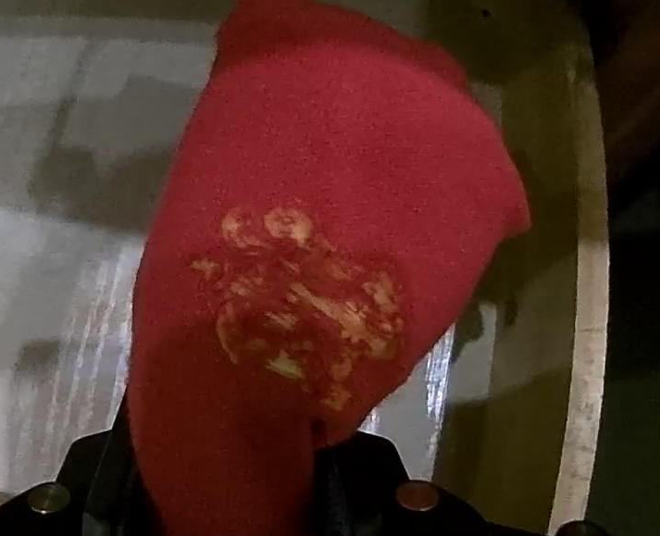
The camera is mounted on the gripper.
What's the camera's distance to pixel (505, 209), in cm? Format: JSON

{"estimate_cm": 10.2}

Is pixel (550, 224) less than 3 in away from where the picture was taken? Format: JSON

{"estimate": false}

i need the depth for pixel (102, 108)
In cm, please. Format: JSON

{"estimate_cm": 22.0}

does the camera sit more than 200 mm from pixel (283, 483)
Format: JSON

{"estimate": false}

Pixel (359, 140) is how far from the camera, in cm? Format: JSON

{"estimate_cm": 8.7}

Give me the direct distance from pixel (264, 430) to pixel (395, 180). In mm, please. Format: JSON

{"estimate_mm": 42}

